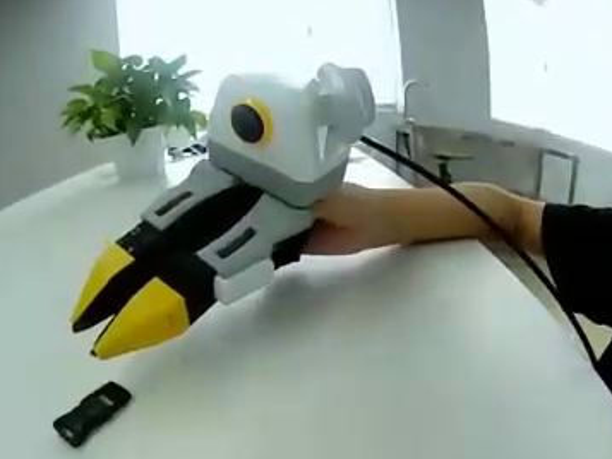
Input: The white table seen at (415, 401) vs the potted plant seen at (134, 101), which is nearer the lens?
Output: white table
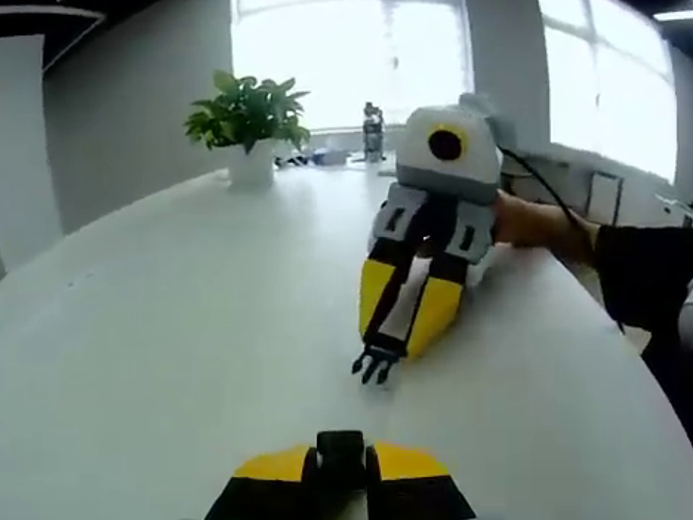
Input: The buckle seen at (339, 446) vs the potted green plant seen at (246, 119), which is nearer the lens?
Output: buckle
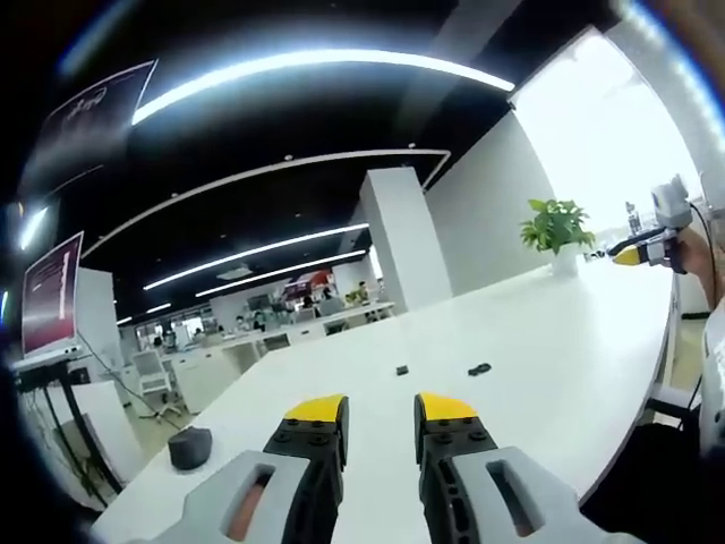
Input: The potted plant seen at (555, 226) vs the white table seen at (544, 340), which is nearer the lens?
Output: white table
